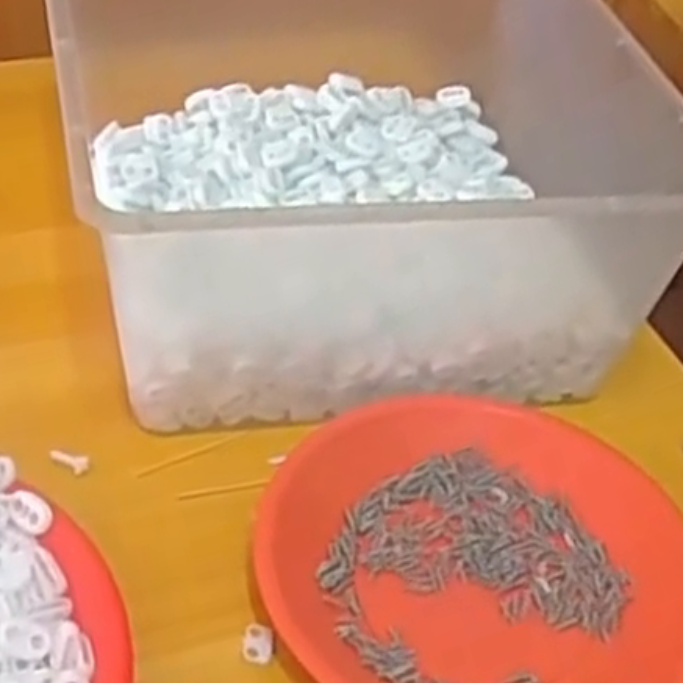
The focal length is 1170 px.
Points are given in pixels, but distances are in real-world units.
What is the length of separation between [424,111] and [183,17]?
15.7 cm

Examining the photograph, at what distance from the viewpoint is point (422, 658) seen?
1.597ft

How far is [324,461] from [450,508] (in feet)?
0.219

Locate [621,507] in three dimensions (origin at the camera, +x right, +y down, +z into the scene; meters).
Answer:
(0.130, 0.077, 0.545)

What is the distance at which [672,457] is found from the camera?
60.4 cm

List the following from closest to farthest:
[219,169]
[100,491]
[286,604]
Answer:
[286,604], [100,491], [219,169]

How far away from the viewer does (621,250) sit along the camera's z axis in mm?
561

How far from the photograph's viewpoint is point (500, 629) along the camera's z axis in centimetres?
50.2

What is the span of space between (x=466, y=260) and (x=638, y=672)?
8.65 inches

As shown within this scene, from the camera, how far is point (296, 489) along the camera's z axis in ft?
1.684

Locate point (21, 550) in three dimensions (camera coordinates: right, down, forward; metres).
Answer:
(-0.133, 0.087, 0.478)

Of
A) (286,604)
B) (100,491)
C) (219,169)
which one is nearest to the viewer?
(286,604)

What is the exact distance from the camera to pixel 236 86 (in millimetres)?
716

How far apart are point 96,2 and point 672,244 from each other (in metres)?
0.347

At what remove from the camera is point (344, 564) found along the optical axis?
514mm

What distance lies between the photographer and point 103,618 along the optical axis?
0.460m

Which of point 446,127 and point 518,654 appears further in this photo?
point 446,127

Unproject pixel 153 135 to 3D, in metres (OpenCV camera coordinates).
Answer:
(-0.110, -0.120, 0.691)

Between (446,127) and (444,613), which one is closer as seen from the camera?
(444,613)

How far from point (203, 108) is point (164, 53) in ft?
0.127

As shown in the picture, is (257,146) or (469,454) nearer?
(469,454)

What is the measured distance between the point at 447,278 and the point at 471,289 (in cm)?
1.3

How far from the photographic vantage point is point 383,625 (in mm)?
495
